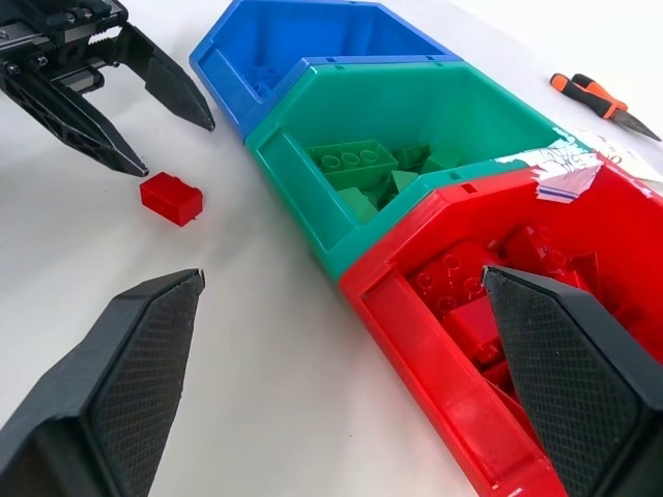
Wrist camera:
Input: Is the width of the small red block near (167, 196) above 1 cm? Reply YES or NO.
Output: YES
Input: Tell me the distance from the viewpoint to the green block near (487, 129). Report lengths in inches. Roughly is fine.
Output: It's about 12 in away.
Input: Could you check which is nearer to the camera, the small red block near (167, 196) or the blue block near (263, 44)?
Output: That's the small red block.
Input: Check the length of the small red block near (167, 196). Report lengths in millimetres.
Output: Estimated 36 mm.
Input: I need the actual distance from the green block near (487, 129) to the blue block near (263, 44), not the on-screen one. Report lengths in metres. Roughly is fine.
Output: About 0.19 m.
